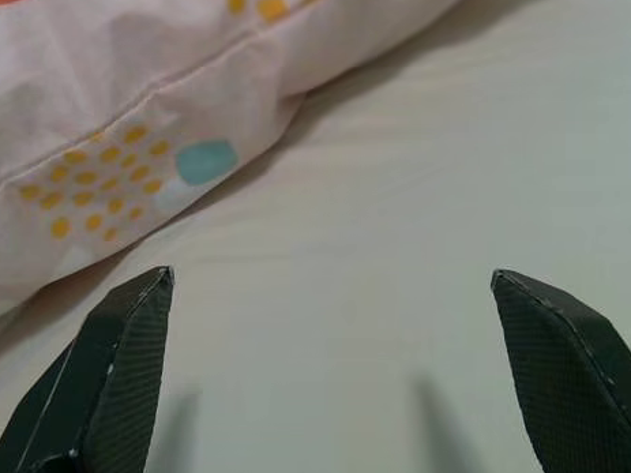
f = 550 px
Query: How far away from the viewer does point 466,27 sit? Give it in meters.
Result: around 0.323 m
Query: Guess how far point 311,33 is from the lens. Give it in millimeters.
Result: around 215 mm
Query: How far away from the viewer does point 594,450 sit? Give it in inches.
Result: around 3.1 in
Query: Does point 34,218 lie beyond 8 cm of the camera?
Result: yes
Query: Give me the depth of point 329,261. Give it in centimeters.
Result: around 21.4 cm
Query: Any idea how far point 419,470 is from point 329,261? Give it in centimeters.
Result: around 8.2 cm
